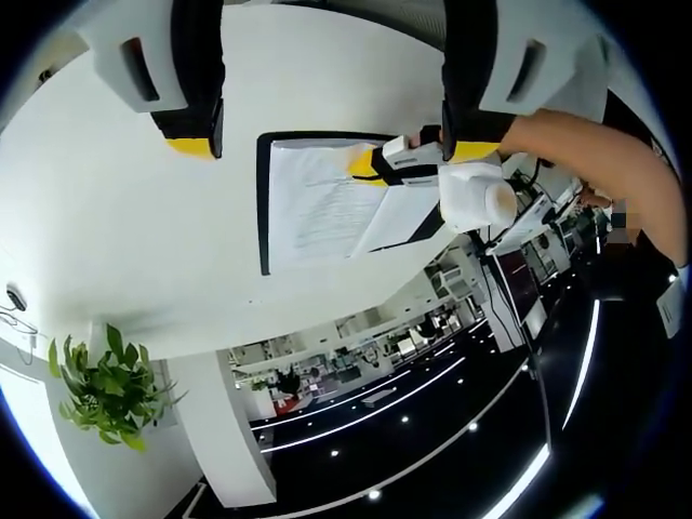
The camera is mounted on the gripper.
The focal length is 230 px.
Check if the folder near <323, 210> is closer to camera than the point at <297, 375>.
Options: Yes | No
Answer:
Yes
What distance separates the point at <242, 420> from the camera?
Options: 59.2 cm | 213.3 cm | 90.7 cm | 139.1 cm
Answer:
213.3 cm
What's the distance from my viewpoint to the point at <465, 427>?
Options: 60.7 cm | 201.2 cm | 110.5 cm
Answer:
201.2 cm
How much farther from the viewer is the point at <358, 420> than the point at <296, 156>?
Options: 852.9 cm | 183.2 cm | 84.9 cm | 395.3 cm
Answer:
395.3 cm
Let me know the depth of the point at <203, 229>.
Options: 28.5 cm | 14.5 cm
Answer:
28.5 cm
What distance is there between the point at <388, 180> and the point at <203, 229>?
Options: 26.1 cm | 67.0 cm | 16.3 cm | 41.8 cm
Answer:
26.1 cm
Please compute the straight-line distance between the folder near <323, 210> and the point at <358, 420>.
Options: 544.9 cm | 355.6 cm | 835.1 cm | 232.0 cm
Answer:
544.9 cm
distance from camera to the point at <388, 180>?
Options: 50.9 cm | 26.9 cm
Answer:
26.9 cm
